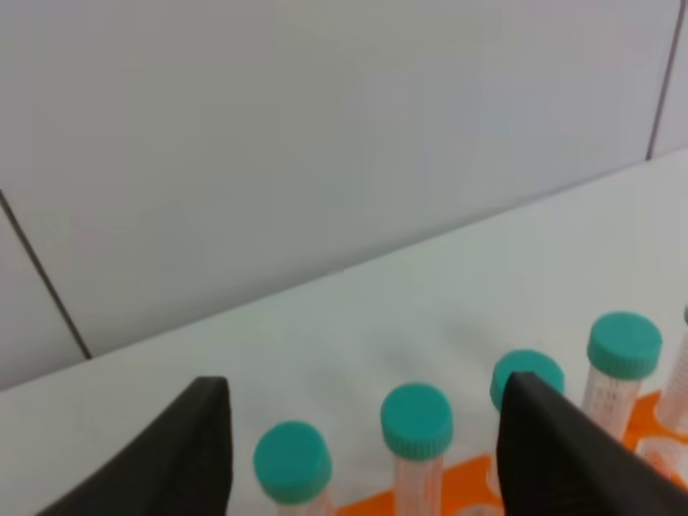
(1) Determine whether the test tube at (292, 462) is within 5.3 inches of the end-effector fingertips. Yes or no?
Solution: Yes.
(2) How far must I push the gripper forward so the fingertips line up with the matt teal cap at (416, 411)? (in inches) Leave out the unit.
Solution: 1.7
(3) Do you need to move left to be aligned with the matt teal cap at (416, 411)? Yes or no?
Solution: No.
